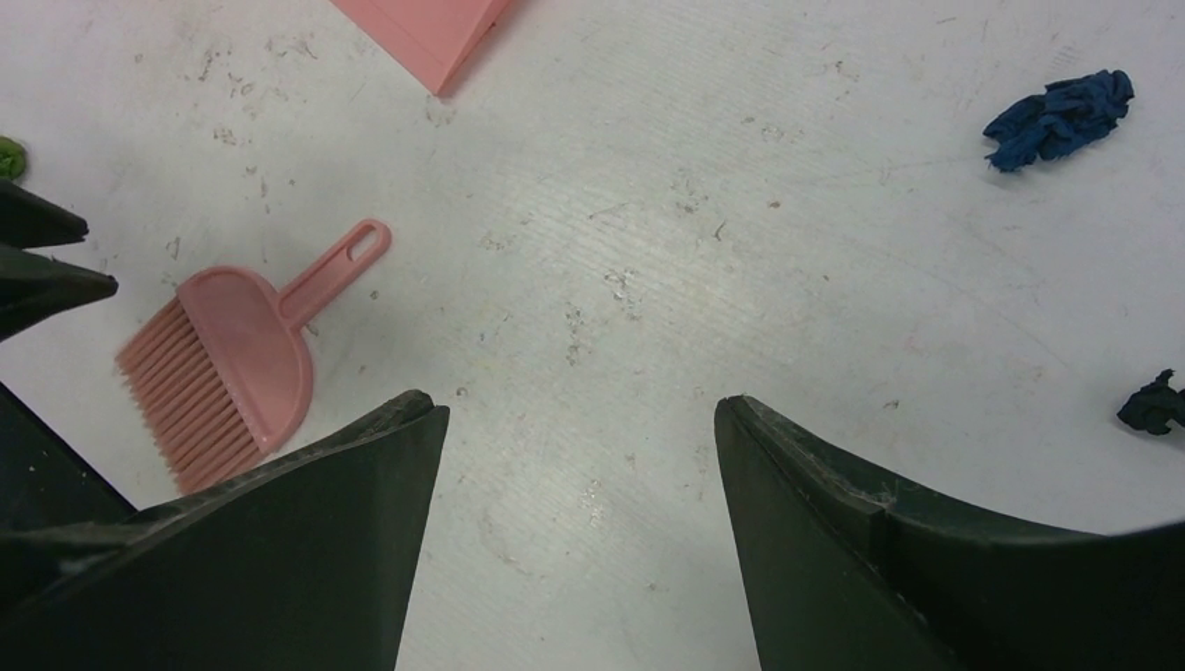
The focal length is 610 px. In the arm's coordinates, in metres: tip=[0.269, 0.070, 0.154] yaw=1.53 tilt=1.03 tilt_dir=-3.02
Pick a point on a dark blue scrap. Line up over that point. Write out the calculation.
Dark blue scrap: at (1068, 118)
Spot straight below the gripper: (664, 413)
Gap right in the picture ≈ 0.173 m
Gap up in the picture ≈ 0.121 m
Picture right, in the arm's axes = (cos(yaw), sin(yaw)) = (cos(1.53), sin(1.53)) = (0.041, 0.999)
Picture up, in the arm's axes = (-sin(yaw), cos(yaw)) = (-0.999, 0.041)
Move = gap right * picture right + gap up * picture up = 0.173 * (0.041, 0.999) + 0.121 * (-0.999, 0.041) = (-0.114, 0.178) m
Goal = tip + move = (0.269, 0.070) + (-0.114, 0.178) = (0.155, 0.248) m
Length of the move = sqrt((-0.114)^2 + 0.178^2) = 0.211 m
Already lined up (within 0.02 m)? 0.211 >= 0.02, so no
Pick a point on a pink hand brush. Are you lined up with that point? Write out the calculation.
Pink hand brush: at (215, 364)
Spot straight below the gripper: (664, 413)
Gap right in the picture ≈ -0.268 m
Gap up in the picture ≈ 0.030 m
Picture right, in the arm's axes = (cos(yaw), sin(yaw)) = (cos(1.53), sin(1.53)) = (0.041, 0.999)
Picture up, in the arm's axes = (-sin(yaw), cos(yaw)) = (-0.999, 0.041)
Move = gap right * picture right + gap up * picture up = -0.268 * (0.041, 0.999) + 0.030 * (-0.999, 0.041) = (-0.041, -0.267) m
Goal = tip + move = (0.269, 0.070) + (-0.041, -0.267) = (0.228, -0.197) m
Length of the move = sqrt((-0.041)^2 + (-0.267)^2) = 0.270 m
Lined up (within 0.02 m)? 0.270 >= 0.02, so no
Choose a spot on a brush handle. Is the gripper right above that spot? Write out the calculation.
Brush handle: at (359, 248)
Spot straight below the gripper: (664, 413)
Gap right in the picture ≈ -0.174 m
Gap up in the picture ≈ 0.095 m
Picture right, in the arm's axes = (cos(yaw), sin(yaw)) = (cos(1.53), sin(1.53)) = (0.041, 0.999)
Picture up, in the arm's axes = (-sin(yaw), cos(yaw)) = (-0.999, 0.041)
Move = gap right * picture right + gap up * picture up = -0.174 * (0.041, 0.999) + 0.095 * (-0.999, 0.041) = (-0.102, -0.170) m
Goal = tip + move = (0.269, 0.070) + (-0.102, -0.170) = (0.167, -0.100) m
Length of the move = sqrt((-0.102)^2 + (-0.170)^2) = 0.198 m
Lined up (within 0.02 m)? 0.198 >= 0.02, so no
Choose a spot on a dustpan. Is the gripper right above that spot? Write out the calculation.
Dustpan: at (429, 31)
Spot straight below the gripper: (664, 413)
Gap right in the picture ≈ -0.131 m
Gap up in the picture ≈ 0.220 m
Picture right, in the arm's axes = (cos(yaw), sin(yaw)) = (cos(1.53), sin(1.53)) = (0.041, 0.999)
Picture up, in the arm's axes = (-sin(yaw), cos(yaw)) = (-0.999, 0.041)
Move = gap right * picture right + gap up * picture up = -0.131 * (0.041, 0.999) + 0.220 * (-0.999, 0.041) = (-0.225, -0.122) m
Goal = tip + move = (0.269, 0.070) + (-0.225, -0.122) = (0.044, -0.052) m
Length of the move = sqrt((-0.225)^2 + (-0.122)^2) = 0.256 m
Lined up (within 0.02 m)? 0.256 >= 0.02, so no
